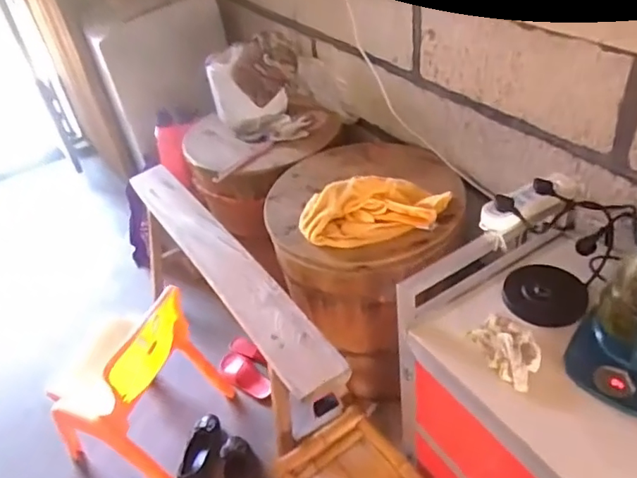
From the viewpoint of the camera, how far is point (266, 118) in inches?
65.67

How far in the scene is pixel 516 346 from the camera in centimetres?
85.6

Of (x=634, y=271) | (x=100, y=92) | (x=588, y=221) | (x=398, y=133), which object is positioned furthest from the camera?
(x=100, y=92)

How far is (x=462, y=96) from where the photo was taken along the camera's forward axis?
52.42 inches

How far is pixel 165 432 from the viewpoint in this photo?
5.474 feet

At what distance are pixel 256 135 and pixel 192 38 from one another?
0.859m

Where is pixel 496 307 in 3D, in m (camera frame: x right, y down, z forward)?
(0.327, 0.125, 0.993)

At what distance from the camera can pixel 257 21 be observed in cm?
219.7

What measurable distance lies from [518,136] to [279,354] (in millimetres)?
733

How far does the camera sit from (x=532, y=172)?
120.9 centimetres

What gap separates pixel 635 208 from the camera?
104.1 cm

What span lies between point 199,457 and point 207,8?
1742 mm

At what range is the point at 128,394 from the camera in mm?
1350

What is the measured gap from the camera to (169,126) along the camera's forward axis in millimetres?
2015

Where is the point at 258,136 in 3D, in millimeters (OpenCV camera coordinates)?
(-188, -324, 1708)

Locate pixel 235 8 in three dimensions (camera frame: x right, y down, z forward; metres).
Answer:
(-0.341, -0.951, 2.226)

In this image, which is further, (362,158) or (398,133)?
(398,133)

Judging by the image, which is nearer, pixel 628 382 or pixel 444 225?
pixel 628 382

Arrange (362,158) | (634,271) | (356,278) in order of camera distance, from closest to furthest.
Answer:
1. (634,271)
2. (356,278)
3. (362,158)

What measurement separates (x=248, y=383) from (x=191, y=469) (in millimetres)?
345

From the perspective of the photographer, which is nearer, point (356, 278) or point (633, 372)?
point (633, 372)

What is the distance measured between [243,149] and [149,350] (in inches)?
29.71

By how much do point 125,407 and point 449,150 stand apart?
1.101 m
